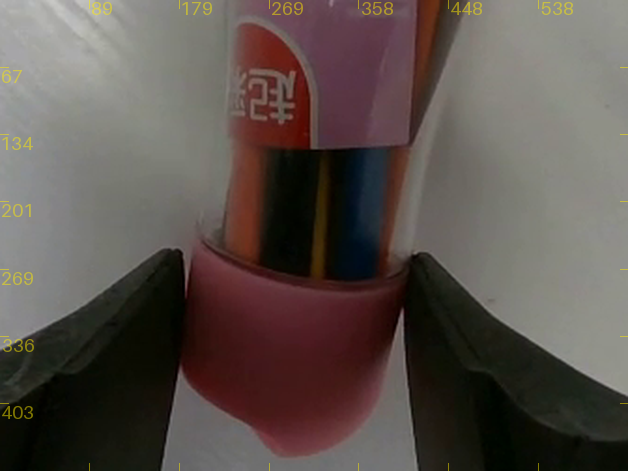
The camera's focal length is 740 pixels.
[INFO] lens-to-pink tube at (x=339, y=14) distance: 11.1 cm.
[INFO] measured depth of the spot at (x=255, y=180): 12.4 cm.
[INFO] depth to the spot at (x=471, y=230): 17.1 cm.
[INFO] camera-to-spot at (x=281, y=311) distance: 12.6 cm.
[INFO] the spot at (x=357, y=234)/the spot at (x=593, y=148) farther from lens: The spot at (x=593, y=148).
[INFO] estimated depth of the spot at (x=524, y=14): 15.7 cm.
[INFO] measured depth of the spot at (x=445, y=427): 9.4 cm.
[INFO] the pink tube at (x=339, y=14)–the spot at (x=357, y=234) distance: 3.7 cm.
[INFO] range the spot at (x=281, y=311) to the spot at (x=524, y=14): 8.6 cm.
